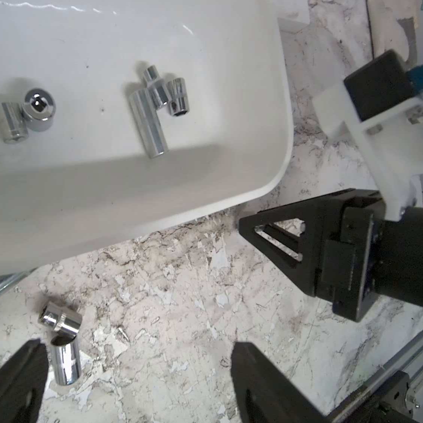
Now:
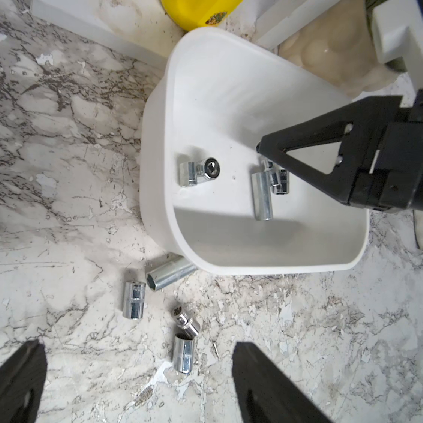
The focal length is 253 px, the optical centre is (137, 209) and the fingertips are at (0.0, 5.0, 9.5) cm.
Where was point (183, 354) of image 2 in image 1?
[62, 364]
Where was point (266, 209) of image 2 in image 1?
[154, 141]
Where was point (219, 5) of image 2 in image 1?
out of view
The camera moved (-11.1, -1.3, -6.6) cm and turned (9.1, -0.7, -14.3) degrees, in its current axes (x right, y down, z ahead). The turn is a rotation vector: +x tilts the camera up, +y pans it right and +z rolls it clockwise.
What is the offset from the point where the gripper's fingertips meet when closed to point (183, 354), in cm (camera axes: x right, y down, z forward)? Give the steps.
In image 1: (62, 364)
Lens distortion: small
Corrected for the turn = (62, 364) rotated by (-9.1, 0.7, 14.3) degrees = (12, 397)
Parallax in x = 12 - 183 = -171 px
Pixels from centre = 12 - 137 = -125 px
Depth = (focal length * move right - pixels from centre * move ahead) / parallax = (253 * (-11.1) - (-125) * (-6.6)) / (-171) = (-2808.3 - 825) / (-171) = -3633.3 / (-171) = 21.2 cm
Right of the camera ≈ 3.9 cm
Down from the camera ≈ 11.3 cm
Offset = (right, down, depth) - fingertips = (3.9, 11.3, 21.2) - (0.0, 5.0, 9.5) = (3.9, 6.3, 11.7) cm
Is that point where the fingertips would close? no
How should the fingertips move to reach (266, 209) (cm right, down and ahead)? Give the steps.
In image 1: (154, 141)
Lens distortion: small
Corrected for the turn = (154, 141) rotated by (-9.1, 0.7, 14.3) degrees = (168, 189)
Parallax in x = 168 - 266 = -98 px
Pixels from centre = 168 - 137 = 31 px
Depth = (focal length * move right - pixels from centre * move ahead) / parallax = (253 * (-11.1) - 31 * (-6.6)) / (-98) = (-2808.3 - (-204.6)) / (-98) = -2603.7 / (-98) = 26.6 cm
Right of the camera ≈ 13.5 cm
Down from the camera ≈ -0.1 cm
Offset = (right, down, depth) - fingertips = (13.5, -0.1, 26.6) - (0.0, 5.0, 9.5) = (13.5, -5.1, 17.1) cm
Is that point where the fingertips would close? no
